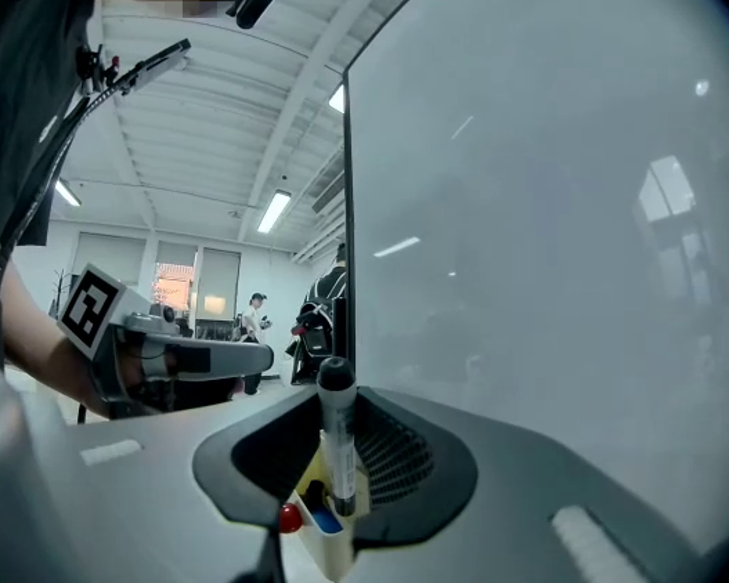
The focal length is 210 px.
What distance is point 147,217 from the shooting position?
2.295 m

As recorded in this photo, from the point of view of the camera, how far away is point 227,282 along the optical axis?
3.407 metres

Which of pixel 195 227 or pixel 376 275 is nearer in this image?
pixel 376 275

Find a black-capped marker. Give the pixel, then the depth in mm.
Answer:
(338,440), 98 mm

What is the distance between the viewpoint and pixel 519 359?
0.427ft

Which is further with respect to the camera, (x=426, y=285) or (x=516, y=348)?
(x=426, y=285)

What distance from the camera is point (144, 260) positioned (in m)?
2.665

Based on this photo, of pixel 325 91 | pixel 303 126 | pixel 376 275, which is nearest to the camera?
pixel 376 275

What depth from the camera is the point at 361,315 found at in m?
0.267

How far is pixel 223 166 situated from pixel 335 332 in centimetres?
278.6

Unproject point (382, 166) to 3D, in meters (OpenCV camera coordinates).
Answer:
(0.027, -0.166, 0.254)

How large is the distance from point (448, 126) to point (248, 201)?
3194 mm

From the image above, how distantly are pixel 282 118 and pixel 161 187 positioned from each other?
2217mm

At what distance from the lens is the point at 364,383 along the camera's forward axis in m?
0.253

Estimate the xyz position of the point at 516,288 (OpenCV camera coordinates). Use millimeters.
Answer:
(110, -2, 136)

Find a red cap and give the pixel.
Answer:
[289, 517]

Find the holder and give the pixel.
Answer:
(338,543)

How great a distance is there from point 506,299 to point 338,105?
1.629 m

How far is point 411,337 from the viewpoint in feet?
0.681

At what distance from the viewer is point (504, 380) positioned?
137 millimetres
